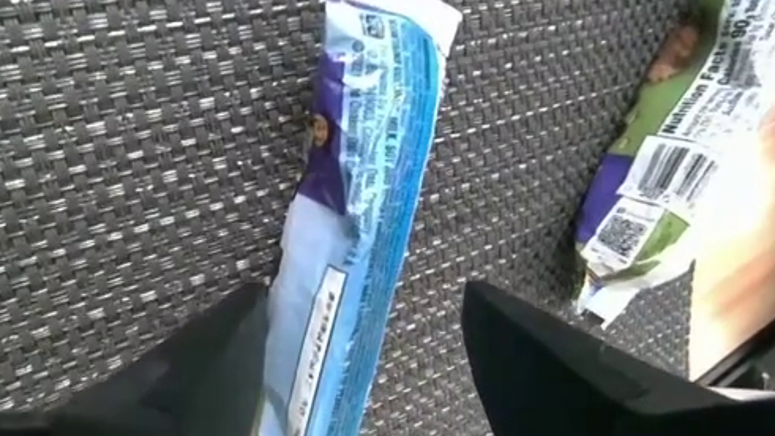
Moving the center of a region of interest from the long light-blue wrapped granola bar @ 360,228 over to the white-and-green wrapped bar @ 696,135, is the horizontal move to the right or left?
right
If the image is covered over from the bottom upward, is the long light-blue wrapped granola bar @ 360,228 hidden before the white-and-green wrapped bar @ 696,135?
yes
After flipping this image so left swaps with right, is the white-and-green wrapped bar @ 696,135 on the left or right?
left
